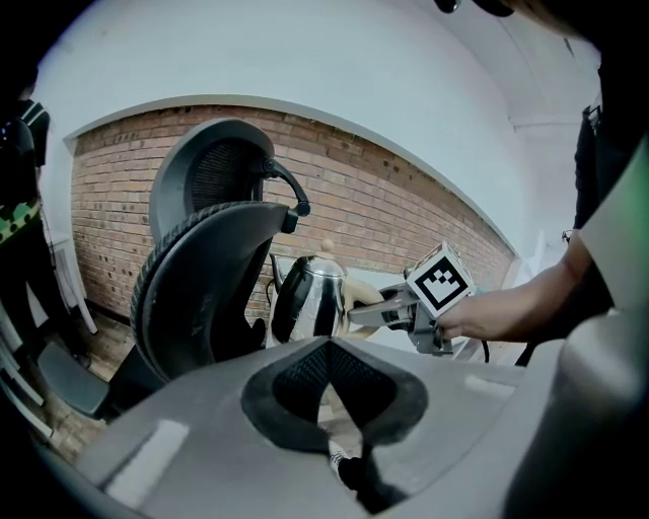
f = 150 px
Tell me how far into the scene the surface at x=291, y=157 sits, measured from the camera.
63.1 centimeters

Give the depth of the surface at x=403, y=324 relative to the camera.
23.1 centimeters

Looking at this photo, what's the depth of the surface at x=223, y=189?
18.4 centimeters

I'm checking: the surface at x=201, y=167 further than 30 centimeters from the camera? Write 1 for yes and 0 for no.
0

